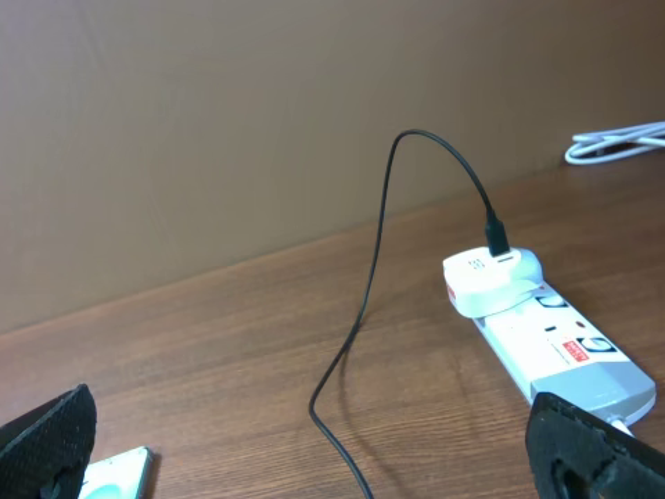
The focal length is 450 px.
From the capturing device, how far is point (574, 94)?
1.844 ft

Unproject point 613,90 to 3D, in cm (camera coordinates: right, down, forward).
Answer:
(34.3, -19.4, 56.1)

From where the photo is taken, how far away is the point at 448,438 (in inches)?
11.49

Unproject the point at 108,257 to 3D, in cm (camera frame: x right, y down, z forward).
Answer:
(-32.4, 1.1, 63.5)

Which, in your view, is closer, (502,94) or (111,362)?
(111,362)

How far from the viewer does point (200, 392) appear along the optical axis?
0.407 m

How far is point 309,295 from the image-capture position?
50.2 centimetres

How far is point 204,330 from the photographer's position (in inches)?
19.81

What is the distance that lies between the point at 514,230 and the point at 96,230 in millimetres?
543

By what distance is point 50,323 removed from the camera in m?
0.658

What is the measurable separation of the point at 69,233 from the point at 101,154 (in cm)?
13.2

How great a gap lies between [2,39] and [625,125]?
76.6 cm

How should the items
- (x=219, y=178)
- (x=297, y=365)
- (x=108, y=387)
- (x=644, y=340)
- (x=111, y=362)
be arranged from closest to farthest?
(x=644, y=340), (x=297, y=365), (x=108, y=387), (x=111, y=362), (x=219, y=178)

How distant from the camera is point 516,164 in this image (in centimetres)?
60.0

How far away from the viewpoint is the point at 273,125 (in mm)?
563

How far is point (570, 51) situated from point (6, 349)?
849 millimetres

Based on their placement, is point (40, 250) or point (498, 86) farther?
point (40, 250)

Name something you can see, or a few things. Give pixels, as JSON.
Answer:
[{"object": "cable", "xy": [360, 319]}]
